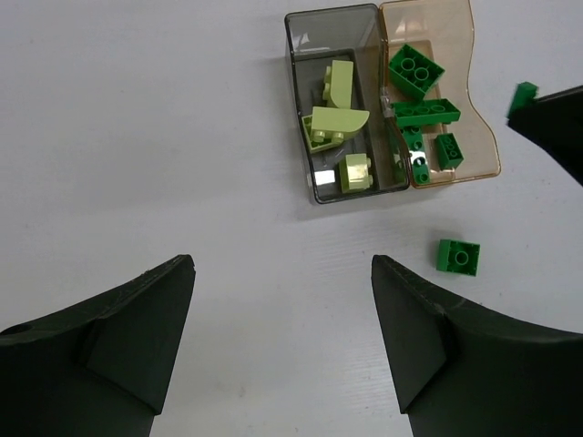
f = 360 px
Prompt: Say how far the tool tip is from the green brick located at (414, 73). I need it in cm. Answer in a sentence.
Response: The green brick located at (414, 73) lies roughly 27.8 cm from the fingertips.

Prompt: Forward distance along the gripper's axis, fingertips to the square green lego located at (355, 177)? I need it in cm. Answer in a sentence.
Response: Projected onto the approach axis, the distance from the fingertips to the square green lego located at (355, 177) comes to 15.1 cm.

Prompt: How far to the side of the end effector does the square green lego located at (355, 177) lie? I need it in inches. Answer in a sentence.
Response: Compared with the fingertips, the square green lego located at (355, 177) sits off to the side by 2.4 in to the right.

